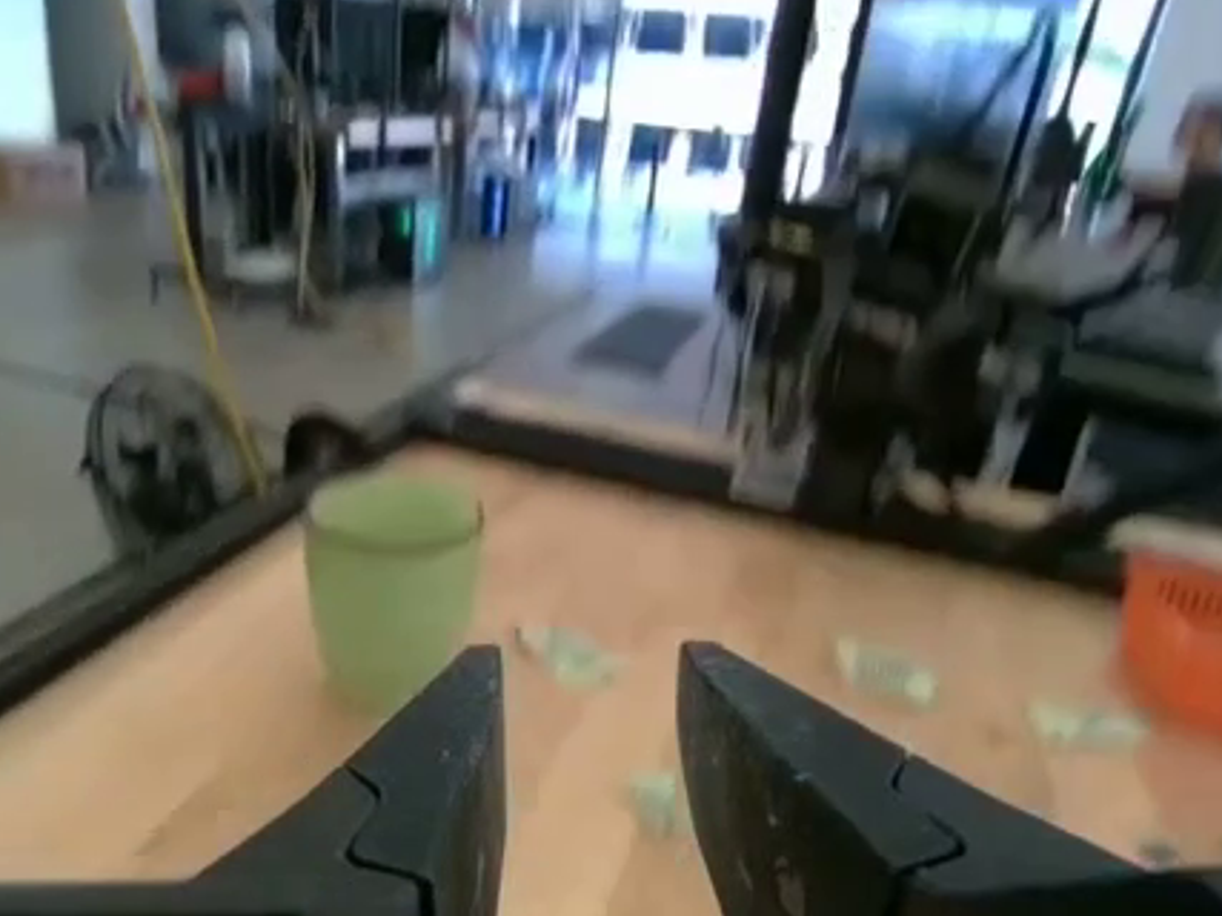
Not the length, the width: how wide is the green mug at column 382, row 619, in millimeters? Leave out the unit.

78

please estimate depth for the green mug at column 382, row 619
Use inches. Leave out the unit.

17.2

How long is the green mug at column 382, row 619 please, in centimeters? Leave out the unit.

12.2

